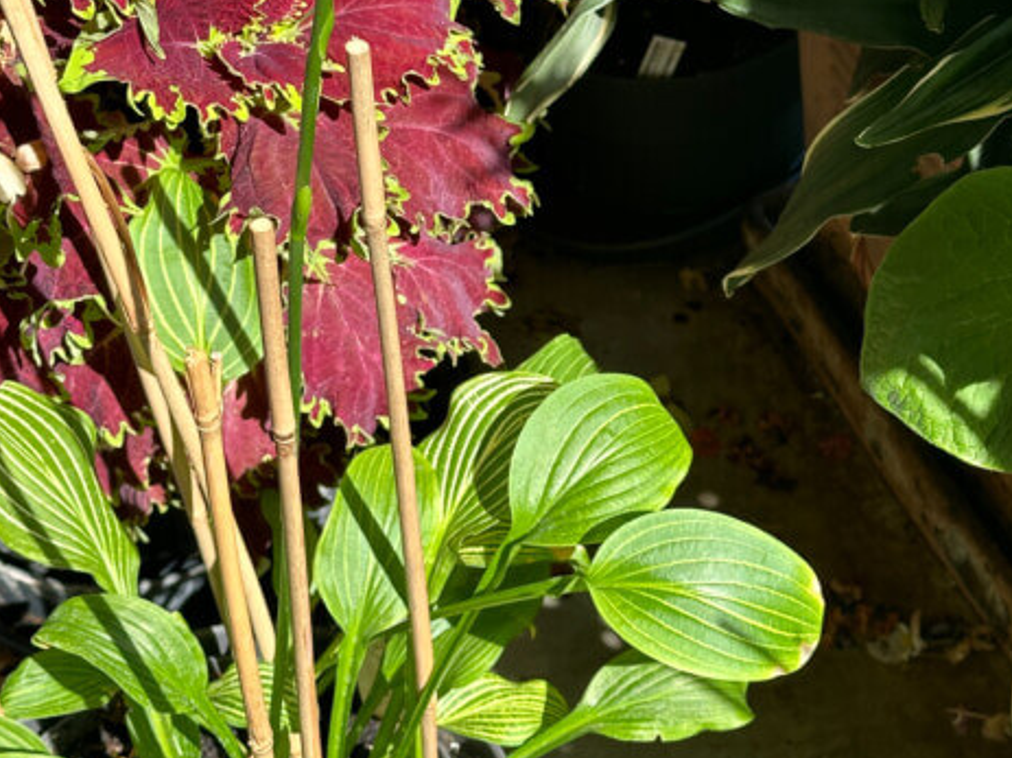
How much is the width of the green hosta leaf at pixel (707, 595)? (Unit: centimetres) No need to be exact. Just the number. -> 6
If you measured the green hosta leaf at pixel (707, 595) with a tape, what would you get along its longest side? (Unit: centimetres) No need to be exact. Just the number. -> 9
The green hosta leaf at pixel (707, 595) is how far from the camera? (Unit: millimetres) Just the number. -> 956
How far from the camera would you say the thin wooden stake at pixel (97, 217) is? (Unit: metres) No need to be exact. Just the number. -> 0.87
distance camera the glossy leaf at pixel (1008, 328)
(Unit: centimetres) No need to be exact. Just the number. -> 100
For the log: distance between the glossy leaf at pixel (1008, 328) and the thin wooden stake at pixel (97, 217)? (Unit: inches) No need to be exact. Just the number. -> 13
